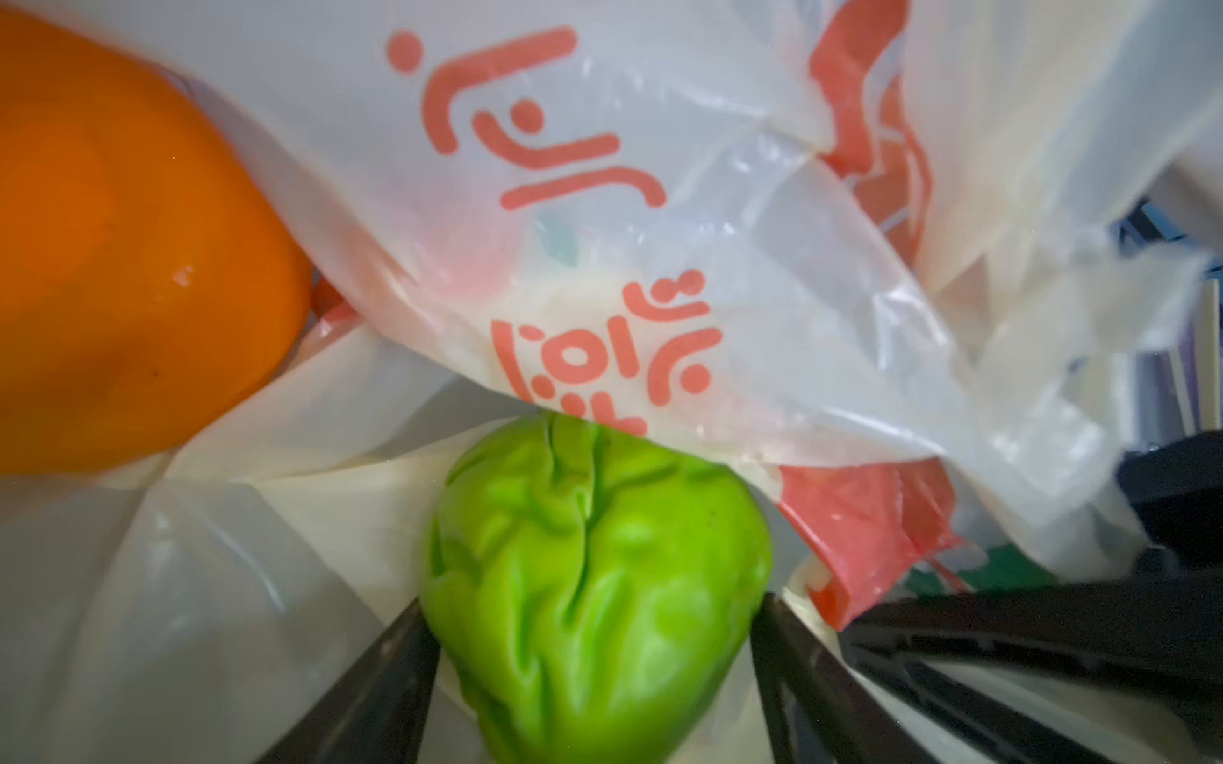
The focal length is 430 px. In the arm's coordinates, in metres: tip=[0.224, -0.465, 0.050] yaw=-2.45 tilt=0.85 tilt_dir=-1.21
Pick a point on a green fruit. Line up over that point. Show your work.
Green fruit: pixel (596, 562)
Spot straight below the gripper: (593, 621)
Offset right in the picture ≈ -0.011 m
Offset up in the picture ≈ 0.014 m
Picture right, in the arm's axes = (cos(yaw), sin(yaw)) = (cos(-2.45), sin(-2.45)) = (-0.770, -0.638)
Picture up, in the arm's axes = (-sin(yaw), cos(yaw)) = (0.638, -0.770)
Move = offset right × picture right + offset up × picture up = -0.011 × (-0.770, -0.638) + 0.014 × (0.638, -0.770) = (0.017, -0.004) m
New position = tip + move = (0.224, -0.465) + (0.017, -0.004) = (0.241, -0.469) m
Distance to move = √(0.017² + (-0.004)²) = 0.017 m
Lined up to begin with (within 0.02 m)? 0.017 < 0.02, so yes
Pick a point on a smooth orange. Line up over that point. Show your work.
Smooth orange: pixel (120, 252)
Spot straight below the gripper: (593, 621)
Offset right in the picture ≈ -0.089 m
Offset up in the picture ≈ 0.059 m
Picture right, in the arm's axes = (cos(yaw), sin(yaw)) = (cos(-2.45), sin(-2.45)) = (-0.770, -0.638)
Picture up, in the arm's axes = (-sin(yaw), cos(yaw)) = (0.638, -0.770)
Move = offset right × picture right + offset up × picture up = -0.089 × (-0.770, -0.638) + 0.059 × (0.638, -0.770) = (0.106, 0.011) m
New position = tip + move = (0.224, -0.465) + (0.106, 0.011) = (0.330, -0.454) m
Distance to move = √(0.106² + 0.011²) = 0.107 m
Lined up to begin with (within 0.02 m)? 0.107 ≥ 0.02, so no
